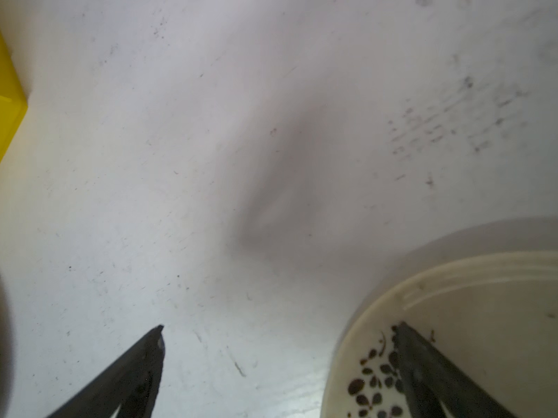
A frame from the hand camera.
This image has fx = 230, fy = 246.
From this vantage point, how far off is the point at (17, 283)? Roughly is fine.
~23 cm

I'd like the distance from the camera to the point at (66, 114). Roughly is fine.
~20 cm

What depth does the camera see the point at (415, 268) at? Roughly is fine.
~10 cm

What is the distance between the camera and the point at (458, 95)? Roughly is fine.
~9 cm

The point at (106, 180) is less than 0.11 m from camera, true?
no

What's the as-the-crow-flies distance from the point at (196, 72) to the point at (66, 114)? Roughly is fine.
~14 cm

